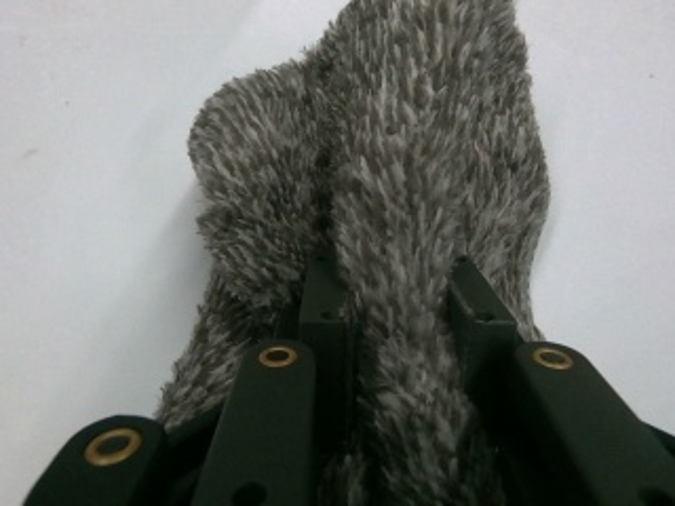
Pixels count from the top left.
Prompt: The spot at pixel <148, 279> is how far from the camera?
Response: It's 5.4in away.

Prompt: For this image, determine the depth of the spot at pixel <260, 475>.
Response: The depth is 1.9in.

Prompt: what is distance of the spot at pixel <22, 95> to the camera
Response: Roughly 6.4in from the viewpoint.

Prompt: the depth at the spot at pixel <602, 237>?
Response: Somewhere near 5.5in.

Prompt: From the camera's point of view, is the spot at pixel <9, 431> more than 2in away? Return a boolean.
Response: True

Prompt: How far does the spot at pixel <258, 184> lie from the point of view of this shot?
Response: It's about 3.7in away.

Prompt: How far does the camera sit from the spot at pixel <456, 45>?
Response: Approximately 3.5in.

